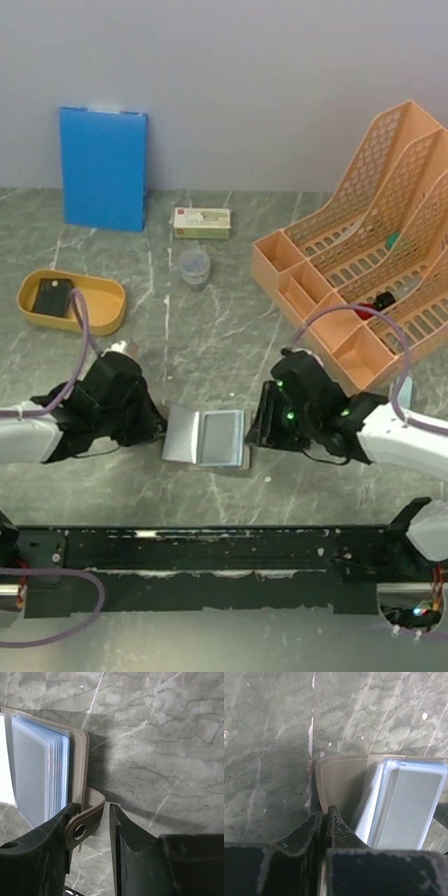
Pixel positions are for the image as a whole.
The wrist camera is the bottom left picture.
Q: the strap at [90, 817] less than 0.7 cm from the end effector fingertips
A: No.
